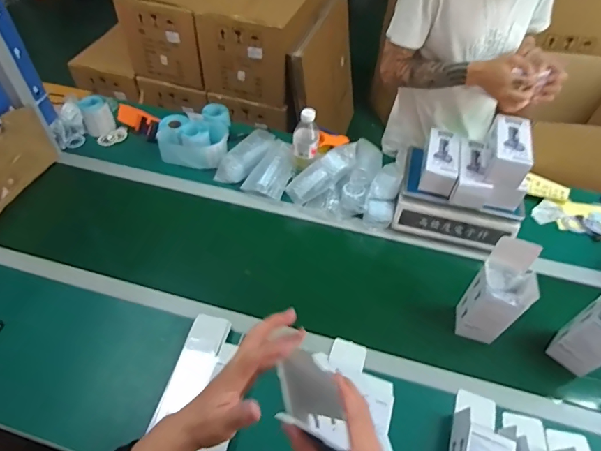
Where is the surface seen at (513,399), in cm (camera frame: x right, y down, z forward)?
(40.7, 33.4, 80.5)

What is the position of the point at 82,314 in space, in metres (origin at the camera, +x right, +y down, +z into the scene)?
(-0.489, 0.200, 0.887)

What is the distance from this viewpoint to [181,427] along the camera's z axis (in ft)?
1.418

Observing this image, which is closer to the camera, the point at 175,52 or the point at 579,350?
the point at 579,350

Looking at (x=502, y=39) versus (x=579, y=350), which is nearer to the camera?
(x=579, y=350)

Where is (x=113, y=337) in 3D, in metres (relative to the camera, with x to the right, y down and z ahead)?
(-0.409, 0.244, 0.866)

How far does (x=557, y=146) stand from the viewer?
1.314m

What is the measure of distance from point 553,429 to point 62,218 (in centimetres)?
126.1

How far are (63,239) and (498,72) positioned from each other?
3.963 ft

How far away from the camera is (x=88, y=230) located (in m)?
1.196

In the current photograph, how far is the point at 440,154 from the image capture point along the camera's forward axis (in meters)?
0.983

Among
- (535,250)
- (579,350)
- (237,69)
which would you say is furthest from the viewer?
(237,69)

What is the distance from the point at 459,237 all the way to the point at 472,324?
0.243 m

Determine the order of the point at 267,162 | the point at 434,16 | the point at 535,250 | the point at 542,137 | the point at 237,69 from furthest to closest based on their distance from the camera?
the point at 237,69 > the point at 542,137 > the point at 267,162 > the point at 434,16 > the point at 535,250

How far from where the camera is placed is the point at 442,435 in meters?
0.752

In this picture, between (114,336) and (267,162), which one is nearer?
(114,336)

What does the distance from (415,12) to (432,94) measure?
22.5cm

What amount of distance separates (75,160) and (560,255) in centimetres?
139.7

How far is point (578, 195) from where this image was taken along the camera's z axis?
1175 mm

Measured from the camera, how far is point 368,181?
1.064 m

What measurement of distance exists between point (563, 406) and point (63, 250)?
4.221ft

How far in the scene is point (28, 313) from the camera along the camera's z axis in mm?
867

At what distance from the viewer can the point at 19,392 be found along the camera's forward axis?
79.1cm
